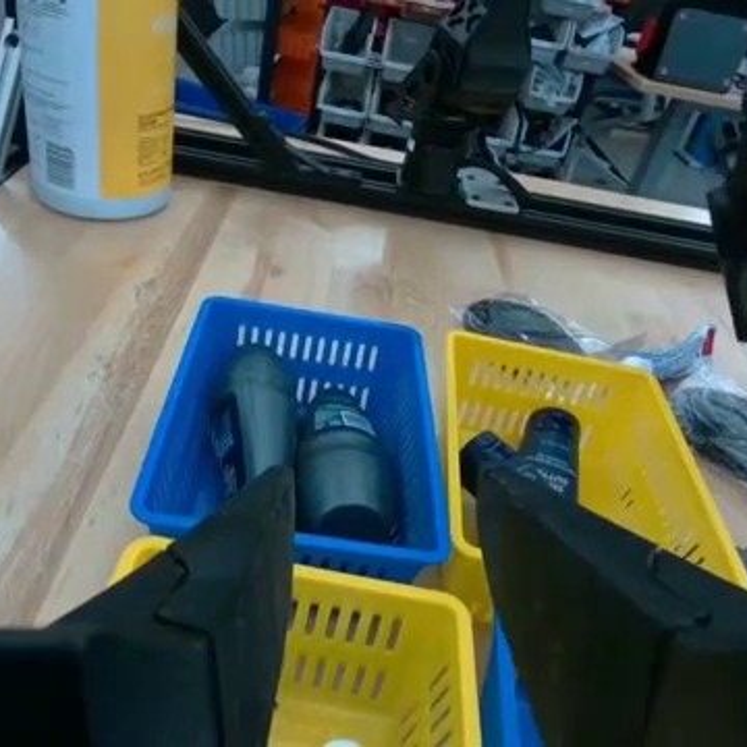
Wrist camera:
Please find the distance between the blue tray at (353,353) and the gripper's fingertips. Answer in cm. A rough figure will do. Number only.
25
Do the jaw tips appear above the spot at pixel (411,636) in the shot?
yes
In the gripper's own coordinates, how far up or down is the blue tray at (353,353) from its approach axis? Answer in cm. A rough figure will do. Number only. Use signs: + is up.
-6
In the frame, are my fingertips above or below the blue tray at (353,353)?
below
